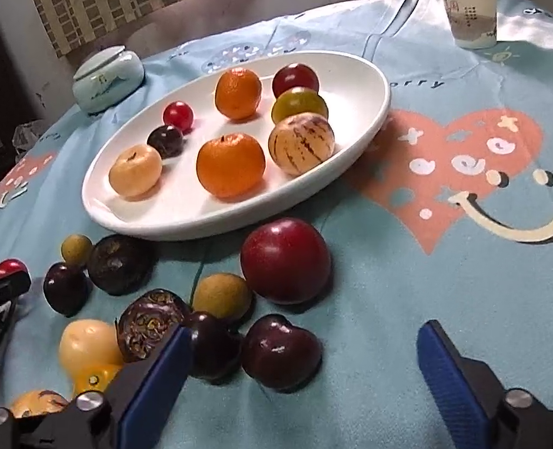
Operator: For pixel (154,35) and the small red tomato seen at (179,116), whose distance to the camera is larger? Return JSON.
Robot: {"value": "pixel (154,35)"}
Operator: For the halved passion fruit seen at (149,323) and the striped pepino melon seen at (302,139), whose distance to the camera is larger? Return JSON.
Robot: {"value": "striped pepino melon"}
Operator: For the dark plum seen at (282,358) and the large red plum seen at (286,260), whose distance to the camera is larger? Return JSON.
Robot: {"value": "large red plum"}
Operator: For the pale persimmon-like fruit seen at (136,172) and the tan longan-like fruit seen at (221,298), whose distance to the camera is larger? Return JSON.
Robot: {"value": "pale persimmon-like fruit"}
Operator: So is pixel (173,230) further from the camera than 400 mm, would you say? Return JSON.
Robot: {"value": false}
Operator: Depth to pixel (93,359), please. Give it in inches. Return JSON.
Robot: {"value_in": 6.0}
